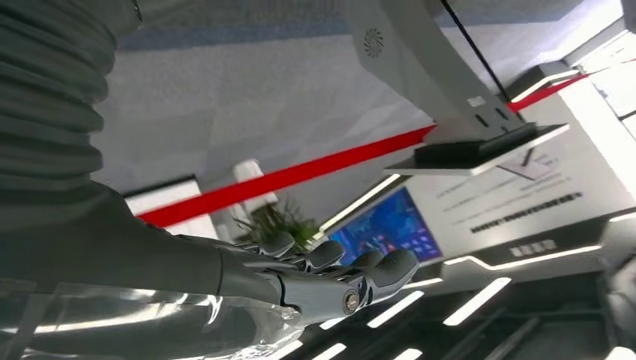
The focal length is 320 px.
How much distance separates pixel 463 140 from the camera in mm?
910

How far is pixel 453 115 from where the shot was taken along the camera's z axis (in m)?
0.923

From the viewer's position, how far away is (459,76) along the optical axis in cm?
95.9

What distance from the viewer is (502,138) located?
2.812ft

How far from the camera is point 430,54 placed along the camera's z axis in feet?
3.226

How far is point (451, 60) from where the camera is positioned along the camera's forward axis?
98.6cm
